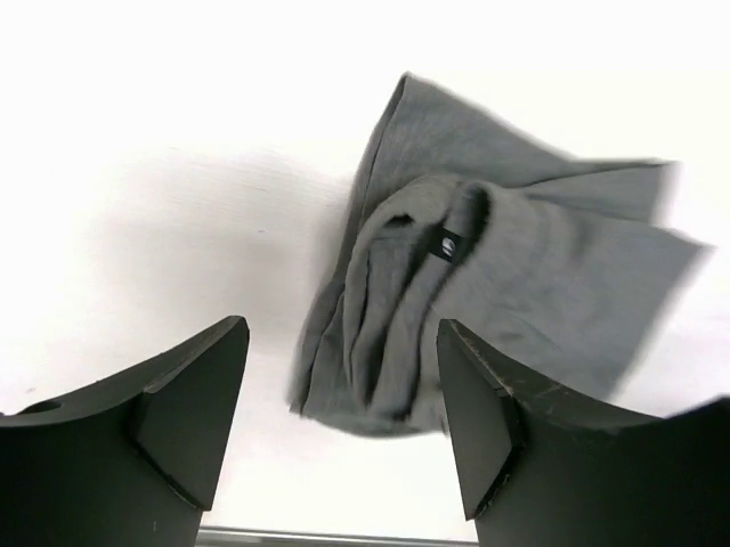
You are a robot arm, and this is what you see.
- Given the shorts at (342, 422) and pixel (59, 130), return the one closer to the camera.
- pixel (59, 130)
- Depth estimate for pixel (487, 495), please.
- around 92 millimetres
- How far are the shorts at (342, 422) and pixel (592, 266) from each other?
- around 228 millimetres
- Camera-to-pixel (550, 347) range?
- around 340 millimetres
